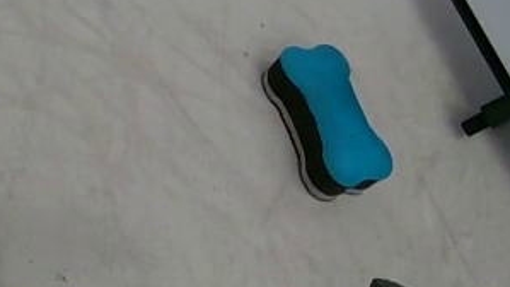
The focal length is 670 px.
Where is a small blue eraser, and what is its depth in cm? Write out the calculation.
Pixel: (328, 120)
Edge pixels: (290, 46), (358, 192)
Size in pixels = sqrt((358 - 290)**2 + (192 - 46)**2) = 161 px
Physical size ~ 7.5 cm
Distance = focal length * physical size / size in pixels = 670 * 7.5 / 161 = 31.2 cm
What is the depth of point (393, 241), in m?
0.32
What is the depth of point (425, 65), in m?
0.38
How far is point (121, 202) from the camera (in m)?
0.27
